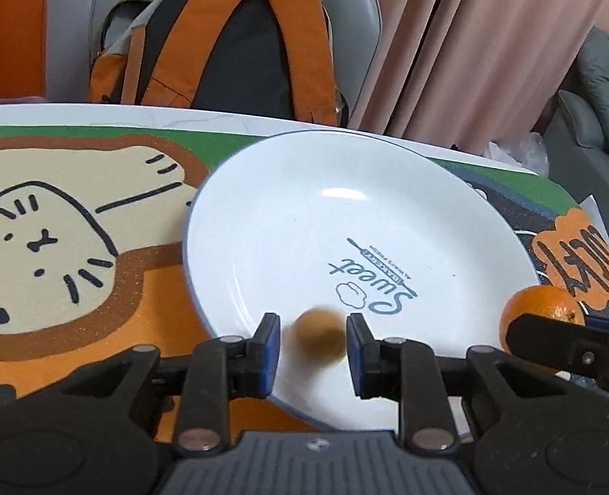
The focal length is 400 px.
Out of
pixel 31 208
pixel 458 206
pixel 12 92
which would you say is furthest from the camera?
pixel 12 92

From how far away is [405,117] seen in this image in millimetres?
1570

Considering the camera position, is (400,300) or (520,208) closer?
(400,300)

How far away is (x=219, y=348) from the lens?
0.320 ft

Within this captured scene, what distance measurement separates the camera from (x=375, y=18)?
55.0cm

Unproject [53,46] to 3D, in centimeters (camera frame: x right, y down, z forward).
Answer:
(-57.6, -44.3, 68.7)

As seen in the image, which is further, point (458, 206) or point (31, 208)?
point (458, 206)

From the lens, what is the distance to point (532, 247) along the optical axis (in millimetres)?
308

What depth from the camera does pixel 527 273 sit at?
22.2cm

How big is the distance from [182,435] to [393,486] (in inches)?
1.44

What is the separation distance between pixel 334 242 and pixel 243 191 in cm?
6.4

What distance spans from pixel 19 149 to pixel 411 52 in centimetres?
139.6

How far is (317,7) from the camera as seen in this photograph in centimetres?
50.5

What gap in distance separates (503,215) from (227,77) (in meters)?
0.377

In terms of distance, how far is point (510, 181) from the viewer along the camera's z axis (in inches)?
14.66

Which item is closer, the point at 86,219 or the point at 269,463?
the point at 269,463

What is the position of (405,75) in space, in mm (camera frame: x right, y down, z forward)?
(385, -653, 1387)

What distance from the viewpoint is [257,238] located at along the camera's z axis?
0.221 metres

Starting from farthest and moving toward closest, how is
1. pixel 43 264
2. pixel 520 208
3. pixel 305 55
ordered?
pixel 305 55, pixel 520 208, pixel 43 264

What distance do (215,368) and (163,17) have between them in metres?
0.550

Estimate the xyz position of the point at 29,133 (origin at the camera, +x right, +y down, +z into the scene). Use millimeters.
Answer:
(-221, -87, 253)

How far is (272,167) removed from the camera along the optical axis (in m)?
0.240

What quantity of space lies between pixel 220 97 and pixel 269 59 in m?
0.089
